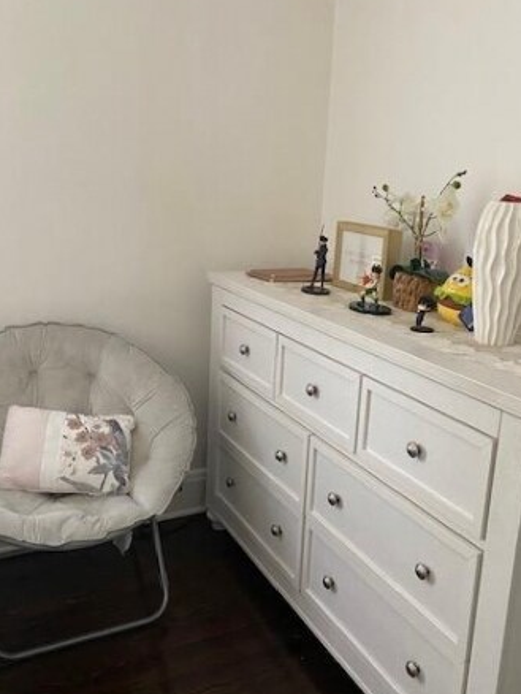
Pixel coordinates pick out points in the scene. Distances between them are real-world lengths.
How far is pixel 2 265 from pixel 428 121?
4.66 ft

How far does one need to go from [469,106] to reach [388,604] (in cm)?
138

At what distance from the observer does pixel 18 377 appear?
2.30 m

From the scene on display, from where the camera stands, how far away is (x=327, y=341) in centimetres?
192

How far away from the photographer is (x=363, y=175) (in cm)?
260

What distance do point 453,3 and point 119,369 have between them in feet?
4.92

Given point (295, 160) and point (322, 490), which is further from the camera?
point (295, 160)

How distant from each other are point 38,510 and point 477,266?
1.32 m

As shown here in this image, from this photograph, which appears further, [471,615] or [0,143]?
[0,143]

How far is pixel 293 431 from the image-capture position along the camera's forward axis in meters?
2.12

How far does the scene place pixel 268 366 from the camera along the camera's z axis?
2242 millimetres

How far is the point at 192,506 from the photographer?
9.44 feet

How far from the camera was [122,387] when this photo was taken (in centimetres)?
237

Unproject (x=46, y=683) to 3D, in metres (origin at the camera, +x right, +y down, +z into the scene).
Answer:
(-0.56, 0.88, 1.92)

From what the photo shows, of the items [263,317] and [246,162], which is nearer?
[263,317]

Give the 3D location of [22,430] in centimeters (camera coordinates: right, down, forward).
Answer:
(-70, 25, 218)

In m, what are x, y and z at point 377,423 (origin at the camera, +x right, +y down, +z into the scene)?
(0.28, 0.18, 1.75)

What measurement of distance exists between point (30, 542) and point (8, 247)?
0.99 m

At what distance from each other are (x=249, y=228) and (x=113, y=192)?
1.73 feet

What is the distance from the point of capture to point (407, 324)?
1903 mm

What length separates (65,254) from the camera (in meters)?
2.46

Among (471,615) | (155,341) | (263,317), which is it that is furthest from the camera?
(155,341)

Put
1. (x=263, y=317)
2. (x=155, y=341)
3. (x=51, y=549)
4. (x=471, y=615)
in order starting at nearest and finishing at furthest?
(x=471, y=615)
(x=51, y=549)
(x=263, y=317)
(x=155, y=341)
